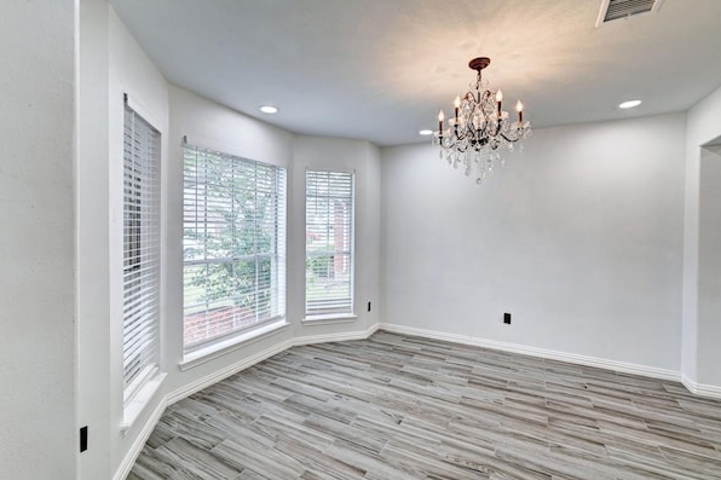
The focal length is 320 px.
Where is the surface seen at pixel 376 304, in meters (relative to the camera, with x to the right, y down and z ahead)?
(0.23, 0.91, 4.52)

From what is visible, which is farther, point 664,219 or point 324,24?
point 664,219

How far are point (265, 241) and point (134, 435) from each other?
1961mm

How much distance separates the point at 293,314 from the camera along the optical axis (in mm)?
3907

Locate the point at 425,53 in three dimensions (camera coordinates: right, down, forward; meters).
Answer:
(0.41, -1.19, 1.99)

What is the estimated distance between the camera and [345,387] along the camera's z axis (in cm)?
294

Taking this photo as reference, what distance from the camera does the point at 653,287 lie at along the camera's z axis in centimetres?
315

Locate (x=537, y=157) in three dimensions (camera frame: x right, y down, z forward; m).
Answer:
(2.01, -0.94, 3.55)

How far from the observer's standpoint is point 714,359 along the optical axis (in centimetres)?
280

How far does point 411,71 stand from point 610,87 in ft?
5.28

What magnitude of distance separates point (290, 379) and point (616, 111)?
4044 mm

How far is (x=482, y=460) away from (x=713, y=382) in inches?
97.2

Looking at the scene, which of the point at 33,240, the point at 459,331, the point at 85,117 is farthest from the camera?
the point at 459,331

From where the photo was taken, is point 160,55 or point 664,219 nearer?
point 160,55

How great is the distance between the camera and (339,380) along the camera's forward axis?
3079mm

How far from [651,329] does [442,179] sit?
2666 mm

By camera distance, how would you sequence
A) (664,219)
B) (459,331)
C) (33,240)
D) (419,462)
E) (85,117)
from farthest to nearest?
(459,331) > (664,219) > (419,462) > (85,117) > (33,240)

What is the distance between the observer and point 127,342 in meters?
2.04

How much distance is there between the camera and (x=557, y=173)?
137 inches

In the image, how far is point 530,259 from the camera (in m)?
3.64

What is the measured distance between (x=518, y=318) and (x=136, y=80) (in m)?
4.17

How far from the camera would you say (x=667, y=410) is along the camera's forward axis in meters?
2.60

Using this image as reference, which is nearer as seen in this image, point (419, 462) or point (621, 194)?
point (419, 462)
